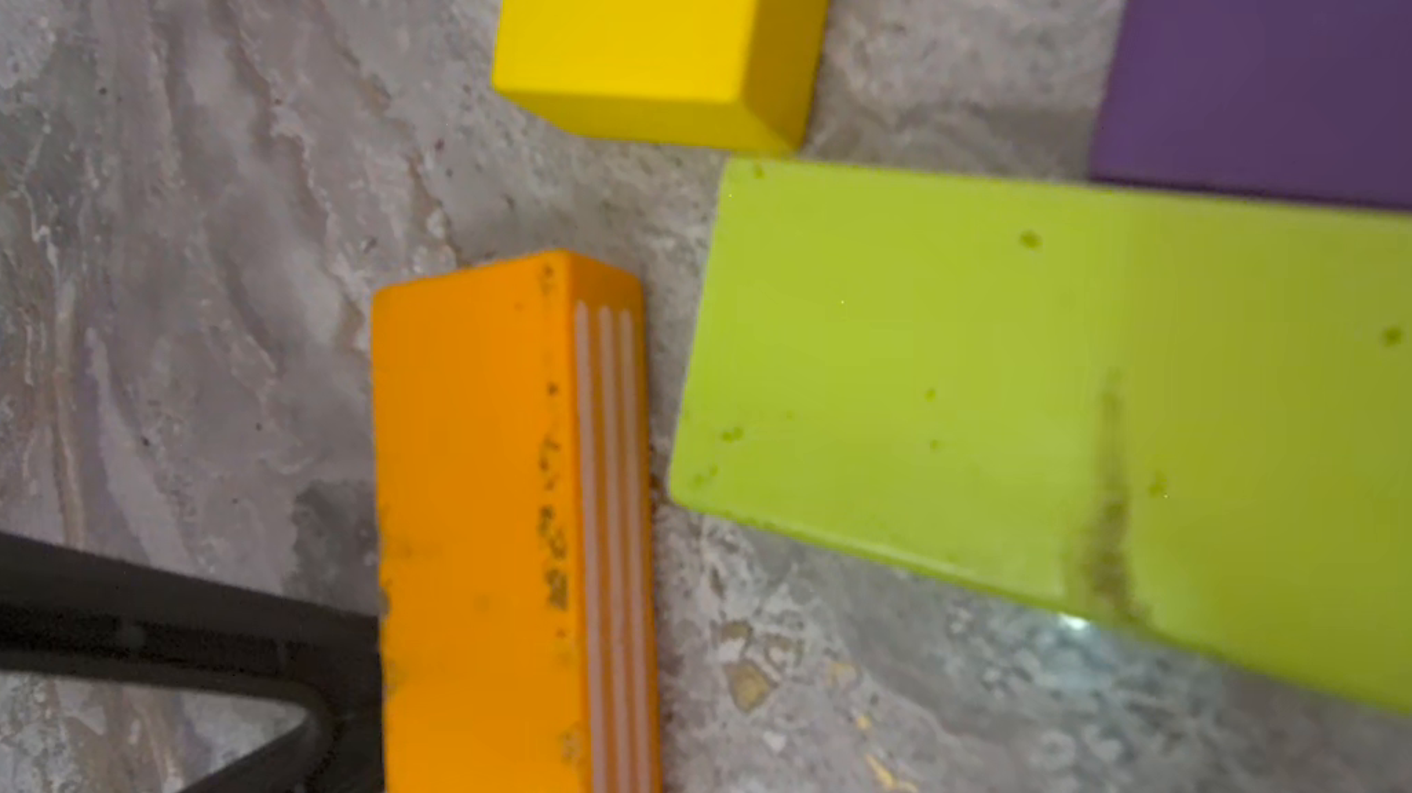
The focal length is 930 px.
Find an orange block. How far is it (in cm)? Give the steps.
Location: (509, 706)
Endpoints: (384, 722), (659, 710)
Span in the image = √((659 - 384)² + (722 - 710)²) = 275 px
Physical span ≈ 3.1 cm
Depth = focal length × physical span / span in the image = 930 × 3.1 / 275 = 10.5 cm
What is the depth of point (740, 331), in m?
0.08
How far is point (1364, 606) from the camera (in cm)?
6.1
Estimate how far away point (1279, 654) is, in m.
0.06
